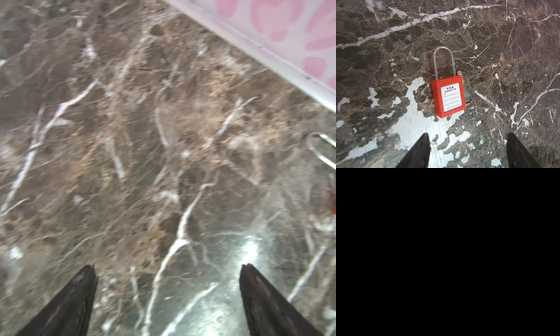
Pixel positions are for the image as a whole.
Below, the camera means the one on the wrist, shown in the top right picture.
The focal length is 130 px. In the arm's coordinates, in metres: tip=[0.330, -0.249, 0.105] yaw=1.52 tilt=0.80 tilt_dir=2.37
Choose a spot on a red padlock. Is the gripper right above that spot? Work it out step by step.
Red padlock: pixel (448, 98)
Going straight down, the gripper lands at: (424, 113)
Gap right in the picture ≈ 0.023 m
Gap up in the picture ≈ 0.019 m
Picture right, in the arm's axes = (cos(yaw), sin(yaw)) = (cos(1.52), sin(1.52)) = (0.051, 0.999)
Picture up, in the arm's axes = (-sin(yaw), cos(yaw)) = (-0.999, 0.051)
Move = gap right × picture right + gap up × picture up = 0.023 × (0.051, 0.999) + 0.019 × (-0.999, 0.051) = (-0.018, 0.024) m
Goal = tip + move = (0.330, -0.249) + (-0.018, 0.024) = (0.312, -0.225) m
Length of the move = √((-0.018)² + 0.024²) = 0.030 m
Lined up (within 0.02 m)? 0.030 ≥ 0.02, so no
